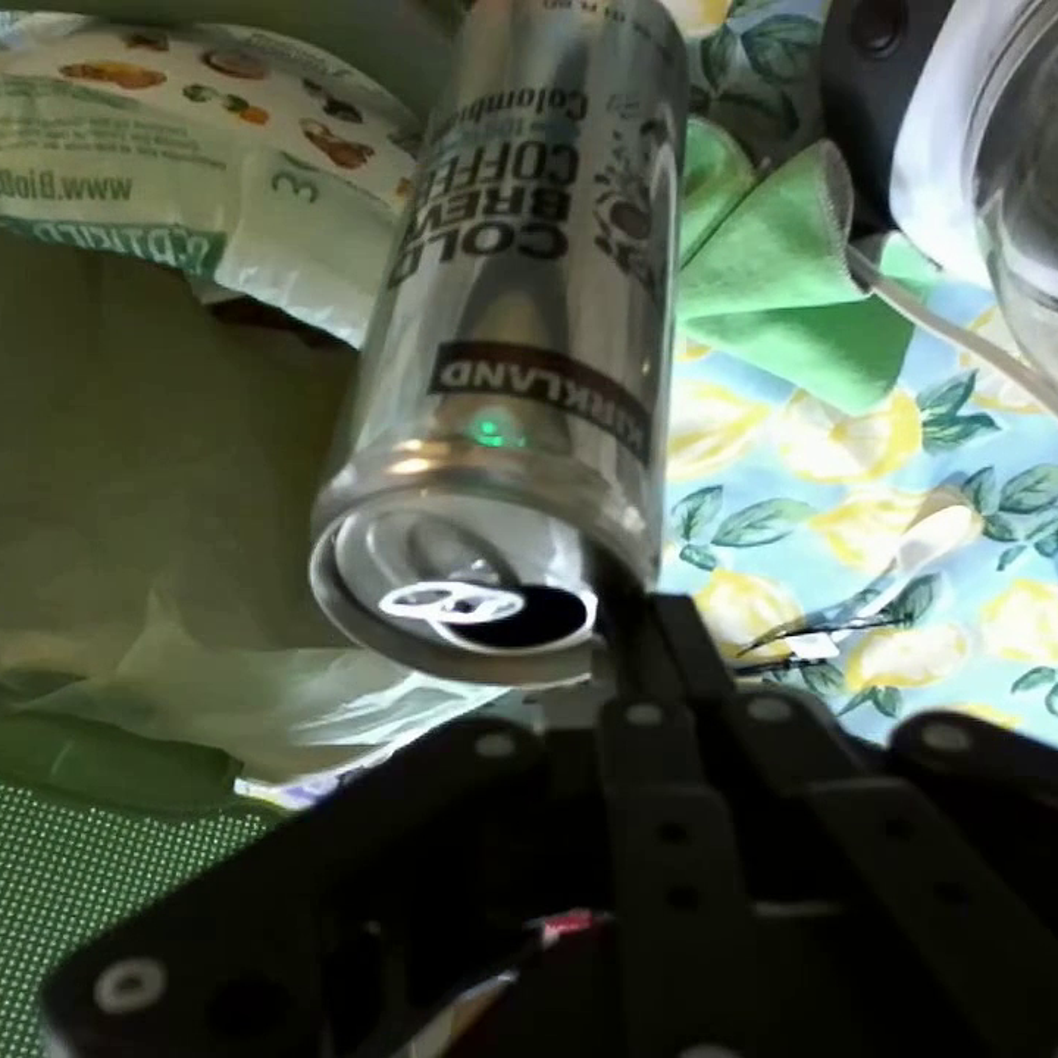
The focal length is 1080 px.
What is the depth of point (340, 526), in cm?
16.3
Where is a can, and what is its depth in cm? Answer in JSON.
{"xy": [487, 509], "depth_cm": 15.6}
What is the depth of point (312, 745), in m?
0.378
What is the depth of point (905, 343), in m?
0.494
